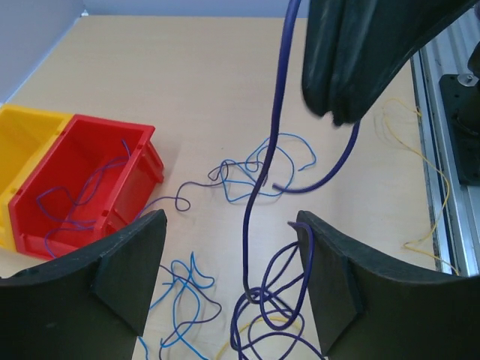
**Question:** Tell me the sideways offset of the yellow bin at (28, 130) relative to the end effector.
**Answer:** 31 centimetres left

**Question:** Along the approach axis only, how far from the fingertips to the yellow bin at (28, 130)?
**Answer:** 26 centimetres

